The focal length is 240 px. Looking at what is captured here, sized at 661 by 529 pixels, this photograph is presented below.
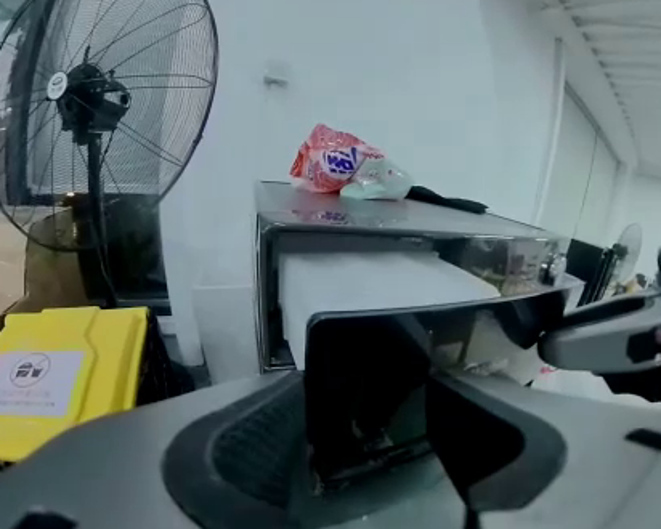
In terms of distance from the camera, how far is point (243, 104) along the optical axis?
74.2cm

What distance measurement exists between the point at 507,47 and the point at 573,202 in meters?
2.168

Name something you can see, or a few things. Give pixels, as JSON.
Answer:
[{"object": "panel", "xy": [373, 375]}]

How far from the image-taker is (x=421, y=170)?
3.421ft

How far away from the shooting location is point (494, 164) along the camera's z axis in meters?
1.174

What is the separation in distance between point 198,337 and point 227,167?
0.711 metres

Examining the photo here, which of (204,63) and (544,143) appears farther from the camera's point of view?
(544,143)

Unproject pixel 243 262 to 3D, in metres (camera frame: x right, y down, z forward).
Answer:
(-0.348, -0.007, 0.949)

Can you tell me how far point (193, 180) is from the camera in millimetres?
787

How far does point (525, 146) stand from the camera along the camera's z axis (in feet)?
3.969

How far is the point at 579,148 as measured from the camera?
65.67 inches

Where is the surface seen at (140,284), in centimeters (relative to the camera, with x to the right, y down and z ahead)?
(-113.7, 13.1, 128.2)

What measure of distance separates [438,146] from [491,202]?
57.8 cm

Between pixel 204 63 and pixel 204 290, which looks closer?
pixel 204 63

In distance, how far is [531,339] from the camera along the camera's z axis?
0.118m

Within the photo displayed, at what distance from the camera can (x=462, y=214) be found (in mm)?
466

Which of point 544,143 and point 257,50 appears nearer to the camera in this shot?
point 257,50

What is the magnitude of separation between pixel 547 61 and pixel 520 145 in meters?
0.854
